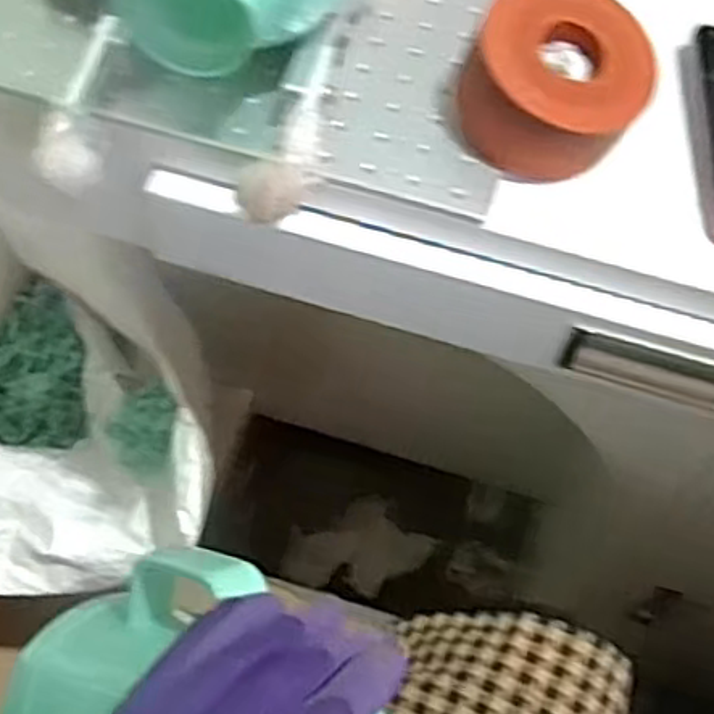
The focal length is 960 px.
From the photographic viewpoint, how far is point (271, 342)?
112.4 cm

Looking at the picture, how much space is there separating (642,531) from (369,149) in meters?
0.45

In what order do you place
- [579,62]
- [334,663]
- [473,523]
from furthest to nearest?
[473,523], [579,62], [334,663]

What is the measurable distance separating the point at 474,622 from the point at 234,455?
0.67 m

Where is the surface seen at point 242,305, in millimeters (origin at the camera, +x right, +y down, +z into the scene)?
(-132, -59, 1104)

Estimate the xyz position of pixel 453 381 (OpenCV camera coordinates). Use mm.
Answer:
(112, 29, 1130)

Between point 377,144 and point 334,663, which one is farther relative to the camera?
point 377,144

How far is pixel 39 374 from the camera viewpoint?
3.421 ft

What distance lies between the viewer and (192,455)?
28.19 inches

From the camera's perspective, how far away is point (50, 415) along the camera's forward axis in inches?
40.86

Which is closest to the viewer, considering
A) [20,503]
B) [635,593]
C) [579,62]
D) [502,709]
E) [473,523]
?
[502,709]

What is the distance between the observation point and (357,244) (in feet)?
1.77

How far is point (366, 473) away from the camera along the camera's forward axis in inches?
46.28

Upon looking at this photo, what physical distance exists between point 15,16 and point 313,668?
421mm

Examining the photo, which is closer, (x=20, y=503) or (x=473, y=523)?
(x=20, y=503)

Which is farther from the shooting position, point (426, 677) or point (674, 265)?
point (674, 265)

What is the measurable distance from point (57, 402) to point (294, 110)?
0.64 m

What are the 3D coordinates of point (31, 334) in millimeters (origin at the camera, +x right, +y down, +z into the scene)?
(-367, -25, 1067)

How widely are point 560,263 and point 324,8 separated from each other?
188mm

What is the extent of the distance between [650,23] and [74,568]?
0.56m

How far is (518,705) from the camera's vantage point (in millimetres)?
460

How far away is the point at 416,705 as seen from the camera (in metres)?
0.47

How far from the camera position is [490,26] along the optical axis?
51.4cm
